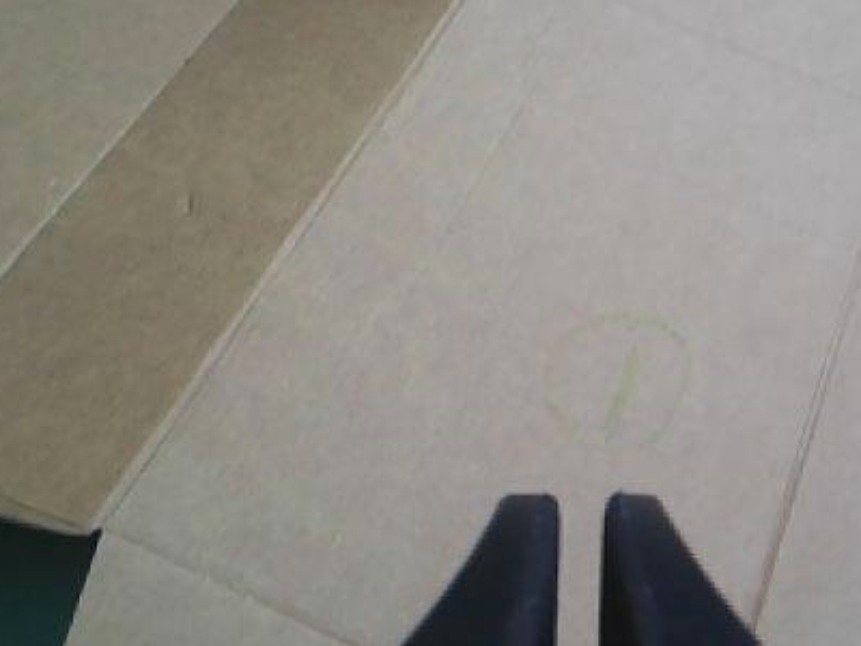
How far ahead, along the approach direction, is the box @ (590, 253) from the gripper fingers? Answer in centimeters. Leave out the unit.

27.0

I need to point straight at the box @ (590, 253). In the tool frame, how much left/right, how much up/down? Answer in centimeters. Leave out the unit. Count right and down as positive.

[0.6, 5.3]

